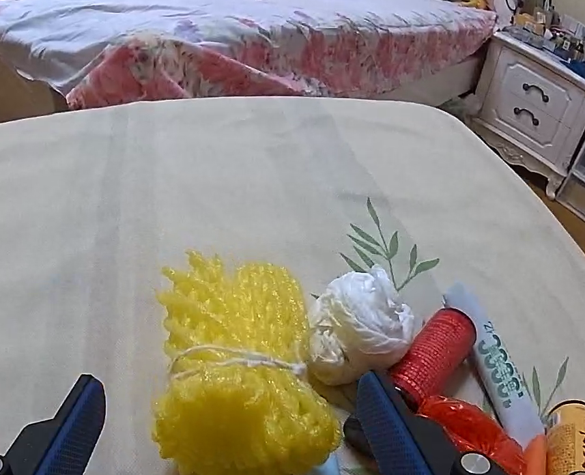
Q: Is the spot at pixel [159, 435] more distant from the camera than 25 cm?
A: No.
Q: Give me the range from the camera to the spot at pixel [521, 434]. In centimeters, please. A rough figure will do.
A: Roughly 15 cm.
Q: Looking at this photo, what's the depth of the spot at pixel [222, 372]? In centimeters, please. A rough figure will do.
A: The spot at pixel [222, 372] sits about 11 cm away.
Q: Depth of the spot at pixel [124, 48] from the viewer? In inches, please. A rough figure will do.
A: 16 in or so.
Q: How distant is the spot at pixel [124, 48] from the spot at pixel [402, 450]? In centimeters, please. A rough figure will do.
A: Around 46 cm.
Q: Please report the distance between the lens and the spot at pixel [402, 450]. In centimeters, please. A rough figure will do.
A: It's roughly 8 cm from the lens.
